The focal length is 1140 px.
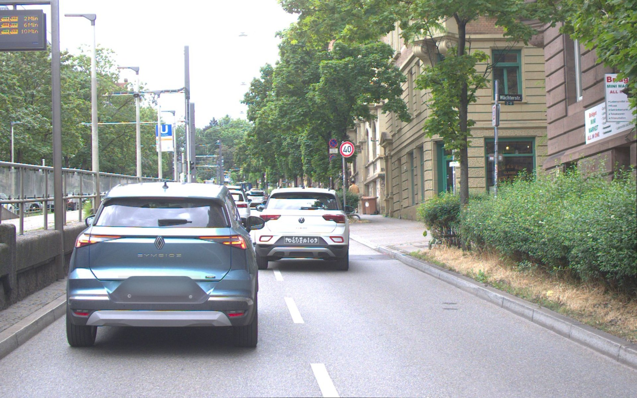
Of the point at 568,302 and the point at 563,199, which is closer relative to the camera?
the point at 568,302

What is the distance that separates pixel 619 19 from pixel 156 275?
18.0 feet

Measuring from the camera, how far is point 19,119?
72.1 metres

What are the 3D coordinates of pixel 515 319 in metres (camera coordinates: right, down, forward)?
(2.39, 1.49, 13.65)

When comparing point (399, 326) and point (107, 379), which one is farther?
point (399, 326)

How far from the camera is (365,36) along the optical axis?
21.0 metres

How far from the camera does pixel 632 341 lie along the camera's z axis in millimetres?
10663

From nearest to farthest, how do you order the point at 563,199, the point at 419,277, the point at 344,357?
the point at 344,357 < the point at 563,199 < the point at 419,277

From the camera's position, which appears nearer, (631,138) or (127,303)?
(127,303)

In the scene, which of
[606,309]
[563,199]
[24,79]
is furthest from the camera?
[24,79]

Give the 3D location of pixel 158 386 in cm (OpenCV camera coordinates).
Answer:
(-122, 147, 881)

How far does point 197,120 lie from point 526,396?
54.5m

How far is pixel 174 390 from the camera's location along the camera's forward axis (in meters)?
8.66

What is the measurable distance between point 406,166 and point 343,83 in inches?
401

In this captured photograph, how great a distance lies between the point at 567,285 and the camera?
14831mm

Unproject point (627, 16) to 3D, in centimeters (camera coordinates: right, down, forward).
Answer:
(341, -194, 1244)

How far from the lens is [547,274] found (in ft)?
52.5

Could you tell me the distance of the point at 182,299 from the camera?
9579mm

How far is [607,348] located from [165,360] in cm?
416

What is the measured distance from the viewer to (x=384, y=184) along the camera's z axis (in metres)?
61.6

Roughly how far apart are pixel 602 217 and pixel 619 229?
30 cm

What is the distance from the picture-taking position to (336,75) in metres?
42.8

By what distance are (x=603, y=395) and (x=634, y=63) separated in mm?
3230
